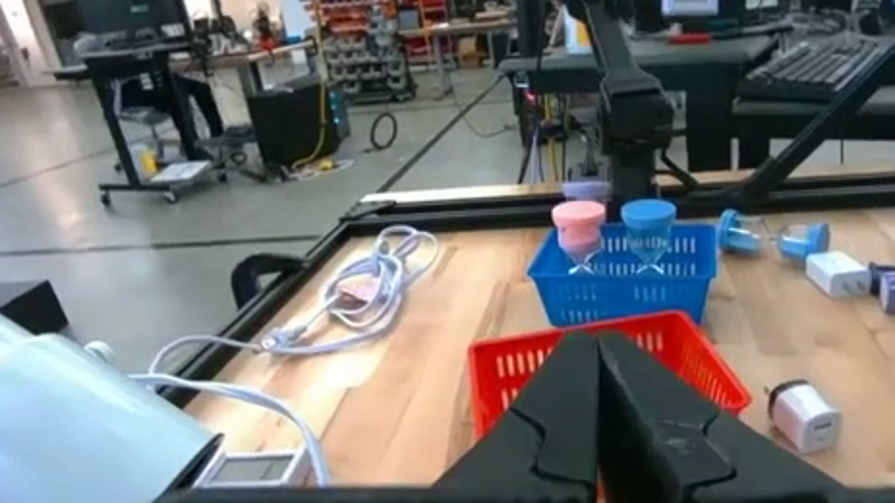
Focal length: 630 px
Q: With a dark bar growing down from the image's top, would the white charger at x=808, y=422 stay uncovered longer than the white plug at x=837, y=271?
A: yes
Q: A gripper starting at the camera moves straight at a fixed speed. Which of the white plug at x=837, y=271 or the white charger at x=808, y=422 takes less time to reach?
A: the white charger
Q: A helper must lay a rope straight from the camera to one object. Which requires the shortest rope, the white plug at x=837, y=271 or the white charger at x=808, y=422?
A: the white charger
